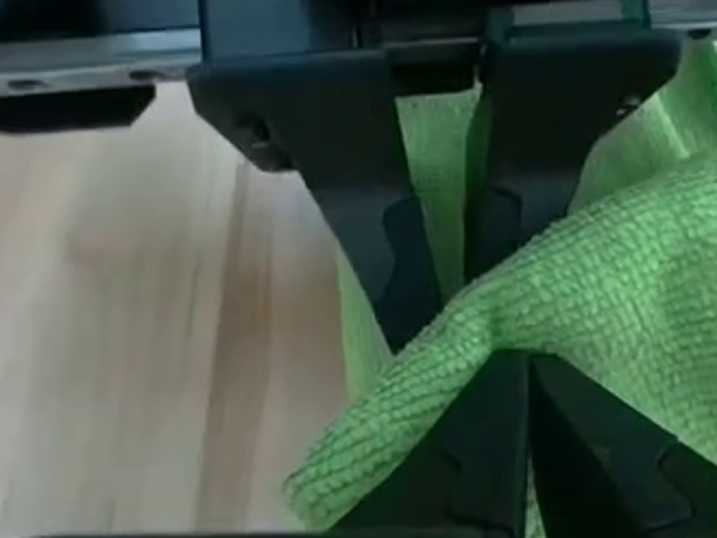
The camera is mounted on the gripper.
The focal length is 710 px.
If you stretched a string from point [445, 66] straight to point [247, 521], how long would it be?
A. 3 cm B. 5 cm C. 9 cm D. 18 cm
C
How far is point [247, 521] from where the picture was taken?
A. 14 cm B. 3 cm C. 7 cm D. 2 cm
A
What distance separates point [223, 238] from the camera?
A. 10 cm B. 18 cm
B
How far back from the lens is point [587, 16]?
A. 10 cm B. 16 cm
A
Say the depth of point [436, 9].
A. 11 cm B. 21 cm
A
